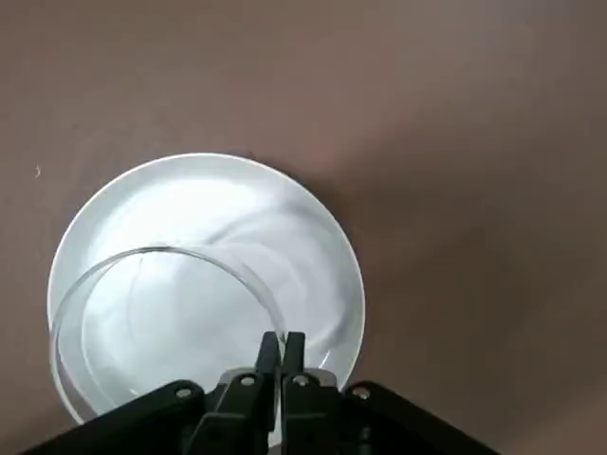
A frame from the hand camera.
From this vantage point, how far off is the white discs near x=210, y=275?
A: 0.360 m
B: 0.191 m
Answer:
B: 0.191 m
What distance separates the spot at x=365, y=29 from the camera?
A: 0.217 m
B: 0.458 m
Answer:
A: 0.217 m
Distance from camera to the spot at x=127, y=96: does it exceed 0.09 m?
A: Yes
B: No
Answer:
A: Yes
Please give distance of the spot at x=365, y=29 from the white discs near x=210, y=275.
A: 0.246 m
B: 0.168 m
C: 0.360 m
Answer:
B: 0.168 m
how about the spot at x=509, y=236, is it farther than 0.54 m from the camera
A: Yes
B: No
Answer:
B: No
